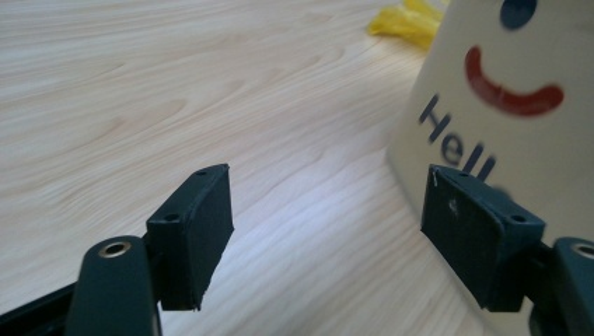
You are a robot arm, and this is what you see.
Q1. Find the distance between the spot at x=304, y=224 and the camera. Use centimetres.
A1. 16.4 cm

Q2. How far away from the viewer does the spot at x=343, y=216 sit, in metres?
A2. 0.172 m

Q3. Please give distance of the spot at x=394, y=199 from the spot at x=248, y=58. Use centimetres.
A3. 17.2 cm

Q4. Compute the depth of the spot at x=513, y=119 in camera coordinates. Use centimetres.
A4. 11.3 cm

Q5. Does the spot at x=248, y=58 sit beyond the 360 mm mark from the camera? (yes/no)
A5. no

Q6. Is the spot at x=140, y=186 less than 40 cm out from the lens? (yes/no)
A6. yes

